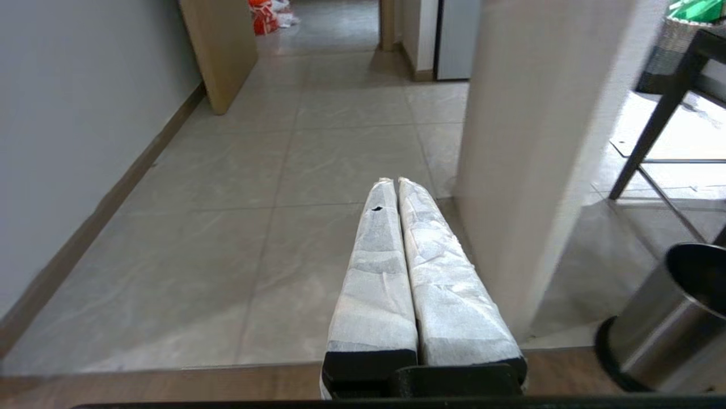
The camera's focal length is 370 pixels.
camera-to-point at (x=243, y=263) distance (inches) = 45.8
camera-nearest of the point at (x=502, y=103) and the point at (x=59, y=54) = point at (x=502, y=103)
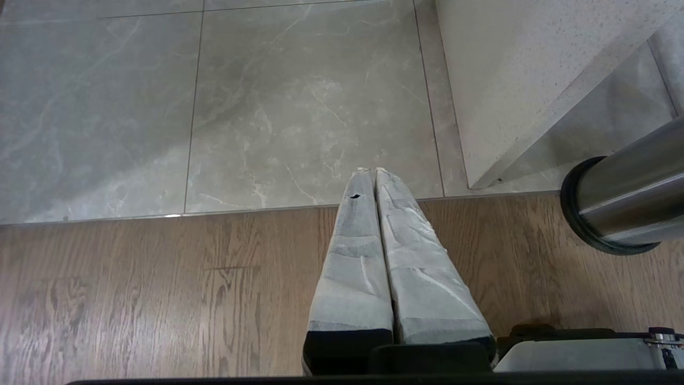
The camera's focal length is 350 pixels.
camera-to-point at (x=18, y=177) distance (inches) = 33.6
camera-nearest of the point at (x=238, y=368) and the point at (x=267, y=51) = point at (x=238, y=368)
